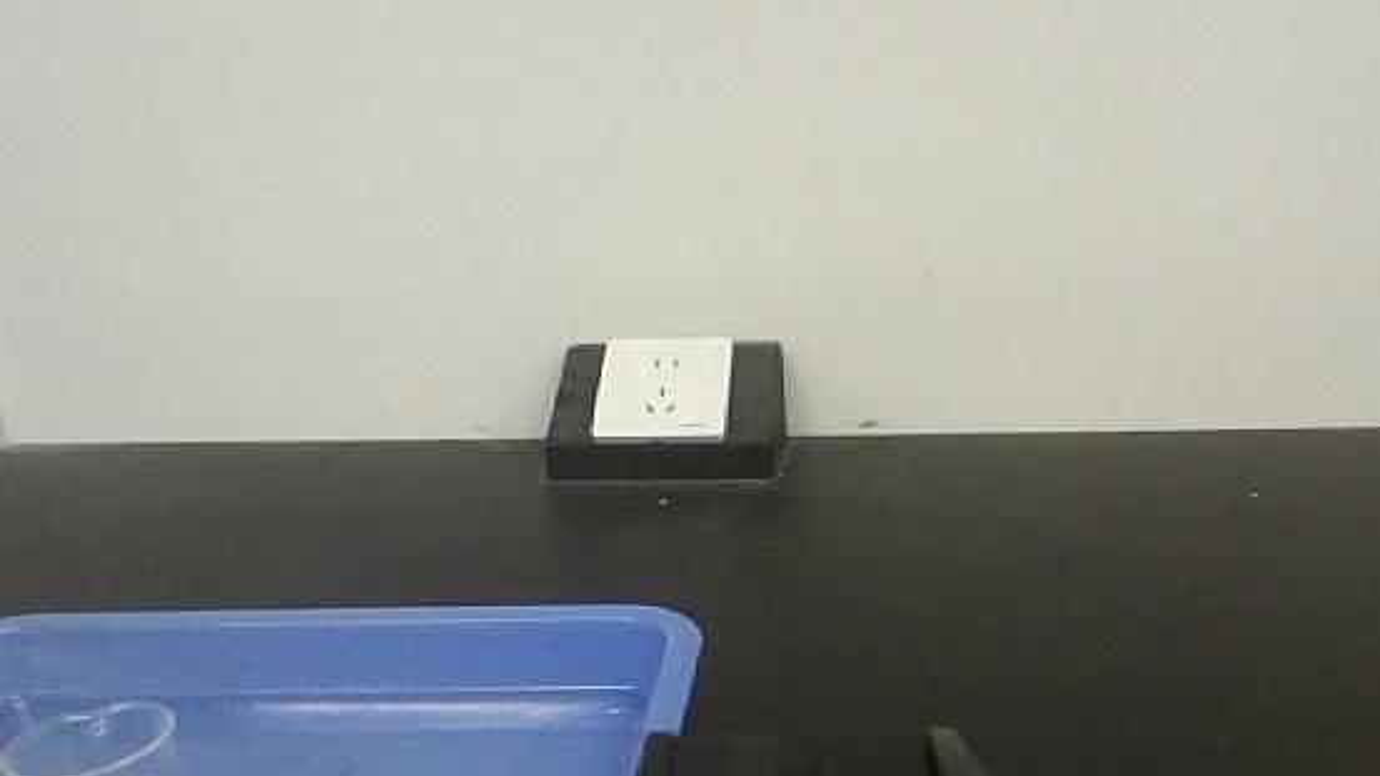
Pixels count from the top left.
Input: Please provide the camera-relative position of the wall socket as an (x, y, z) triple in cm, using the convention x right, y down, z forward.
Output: (-8.3, -7.2, 80.2)
